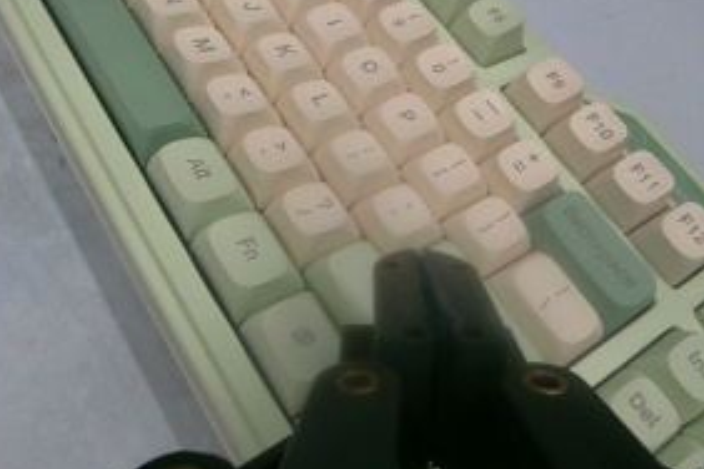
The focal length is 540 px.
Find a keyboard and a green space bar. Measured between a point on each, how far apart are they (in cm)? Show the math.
Keyboard: pixel (308, 125), depth: about 13.8 cm
Green space bar: pixel (141, 93), depth: about 13.1 cm
Offset across the image: about 4.0 cm
Depth offset = 13.8 - 13.1 = 0.7 cm
Straight-line distance = sqrt(offset across the image^2 + depth offset^2) = sqrt(4.0^2 + 0.7^2) = 4.1 cm
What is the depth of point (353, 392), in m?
0.072
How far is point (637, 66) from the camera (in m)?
0.240
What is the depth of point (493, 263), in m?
0.132
